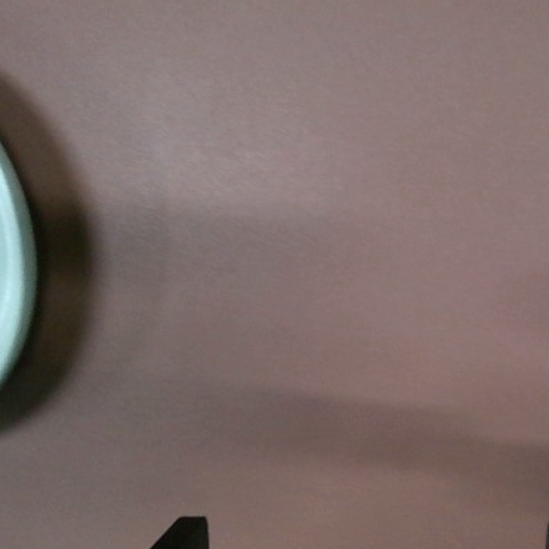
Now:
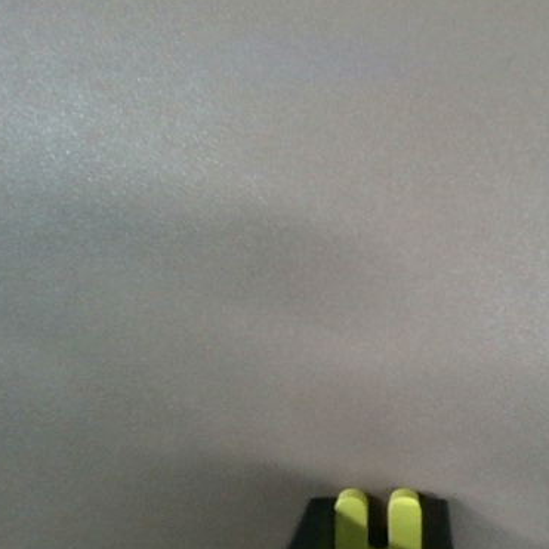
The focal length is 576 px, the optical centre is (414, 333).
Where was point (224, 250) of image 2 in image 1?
out of view
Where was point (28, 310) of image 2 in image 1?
out of view
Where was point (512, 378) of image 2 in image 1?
out of view
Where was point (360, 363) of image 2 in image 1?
out of view
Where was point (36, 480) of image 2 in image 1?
out of view
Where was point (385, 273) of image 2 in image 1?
out of view
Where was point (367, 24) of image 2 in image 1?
out of view
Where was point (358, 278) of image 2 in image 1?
out of view
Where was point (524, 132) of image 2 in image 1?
out of view
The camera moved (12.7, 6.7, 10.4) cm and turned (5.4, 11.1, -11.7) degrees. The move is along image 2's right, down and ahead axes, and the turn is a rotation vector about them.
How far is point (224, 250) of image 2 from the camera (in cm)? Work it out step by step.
Same point in image 1: out of view, so can't triangulate
Estimated depth ≈ 15.0 cm
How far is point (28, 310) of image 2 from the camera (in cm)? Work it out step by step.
Same point in image 1: out of view, so can't triangulate
Estimated depth ≈ 14.9 cm
